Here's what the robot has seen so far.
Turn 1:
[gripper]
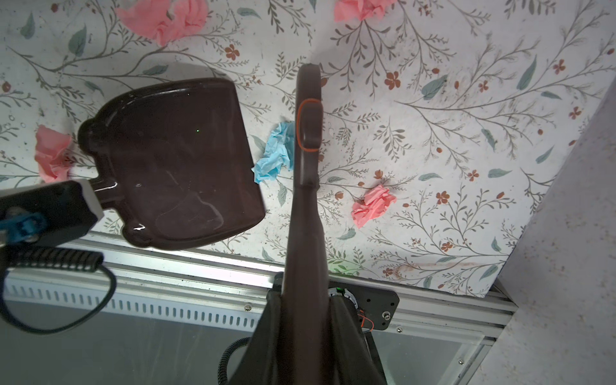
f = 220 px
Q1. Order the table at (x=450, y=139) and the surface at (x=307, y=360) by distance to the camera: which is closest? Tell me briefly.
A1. The surface at (x=307, y=360) is in front.

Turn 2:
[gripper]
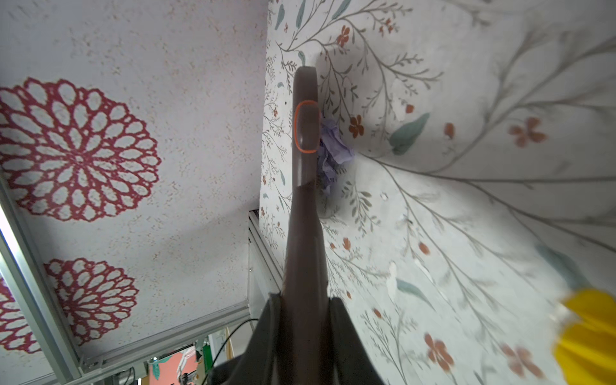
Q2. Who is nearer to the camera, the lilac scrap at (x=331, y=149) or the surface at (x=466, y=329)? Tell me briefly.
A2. The nearer one is the surface at (x=466, y=329).

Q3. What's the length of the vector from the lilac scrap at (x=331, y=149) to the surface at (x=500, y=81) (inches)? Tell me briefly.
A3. Just about 4.8 inches.

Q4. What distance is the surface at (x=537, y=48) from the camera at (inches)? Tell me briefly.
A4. Somewhere near 3.6 inches.

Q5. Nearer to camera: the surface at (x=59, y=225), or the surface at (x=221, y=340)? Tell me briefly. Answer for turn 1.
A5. I'd say the surface at (x=59, y=225).

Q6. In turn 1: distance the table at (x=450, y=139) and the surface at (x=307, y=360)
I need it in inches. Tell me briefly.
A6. I get 11.5 inches.

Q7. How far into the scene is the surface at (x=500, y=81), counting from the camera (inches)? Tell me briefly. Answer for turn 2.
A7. Estimated at 4.1 inches.

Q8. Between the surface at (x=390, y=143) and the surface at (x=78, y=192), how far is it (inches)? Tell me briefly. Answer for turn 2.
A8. It comes to 18.7 inches.

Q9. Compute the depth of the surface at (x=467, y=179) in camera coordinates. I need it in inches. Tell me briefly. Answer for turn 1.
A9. It's roughly 11.3 inches from the lens.

